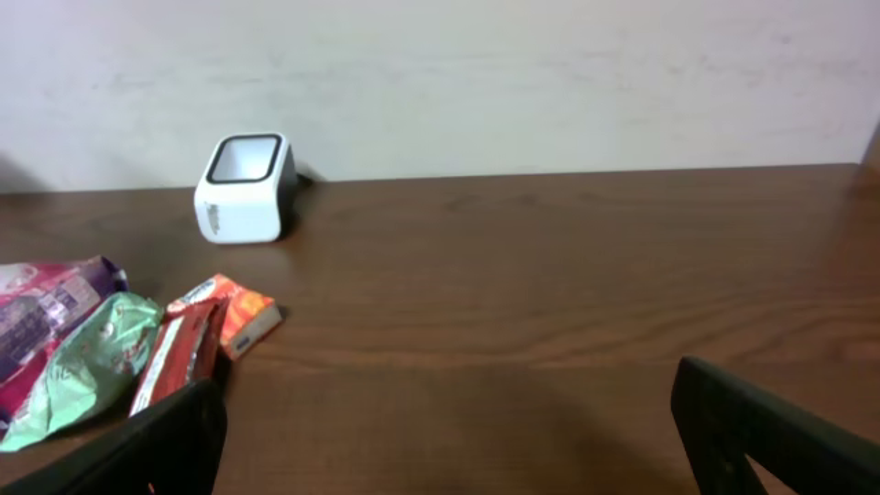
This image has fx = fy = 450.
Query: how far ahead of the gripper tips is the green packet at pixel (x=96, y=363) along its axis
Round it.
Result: 17 centimeters
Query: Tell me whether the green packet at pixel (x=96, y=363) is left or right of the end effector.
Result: Left
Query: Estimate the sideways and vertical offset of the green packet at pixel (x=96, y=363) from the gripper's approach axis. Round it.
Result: 23 centimeters to the left, then 13 centimeters down
